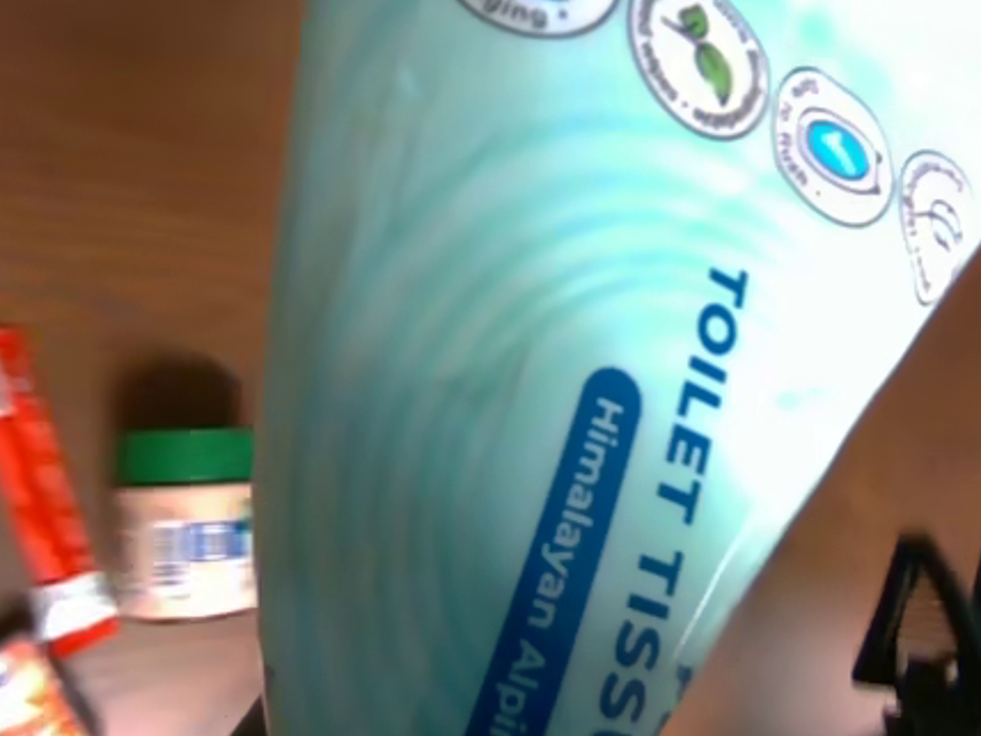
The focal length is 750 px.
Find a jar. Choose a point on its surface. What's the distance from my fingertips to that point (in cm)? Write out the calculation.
Where the fingertips would meet: pixel (408, 661), depth ~ 9.5 cm
Jar: pixel (184, 491), depth ~ 32.4 cm
Forward = object depth - fingertip depth = 32.4 - 9.5 = 22.9 cm
Right of the fingertips ~ -10.0 cm
Down from the fingertips ~ 0.7 cm
Straight-line distance = sqrt(forward**2 + right**2 + down**2) = sqrt(22.9**2 + (-10.0)**2 + 0.7**2) = 25.0 cm
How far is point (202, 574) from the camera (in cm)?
32.4
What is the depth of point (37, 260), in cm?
36.4
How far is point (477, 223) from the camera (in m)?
0.061
